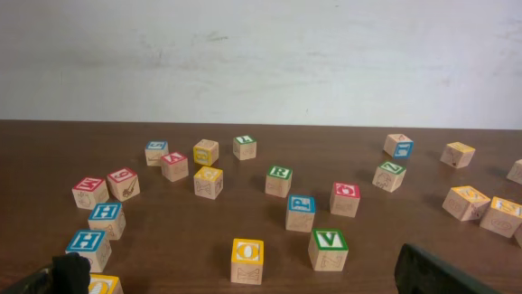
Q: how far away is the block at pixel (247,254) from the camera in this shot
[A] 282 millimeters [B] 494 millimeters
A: A
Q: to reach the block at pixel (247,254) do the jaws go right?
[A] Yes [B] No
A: A
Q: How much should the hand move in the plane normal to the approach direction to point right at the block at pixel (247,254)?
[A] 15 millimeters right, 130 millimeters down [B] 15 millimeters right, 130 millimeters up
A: A
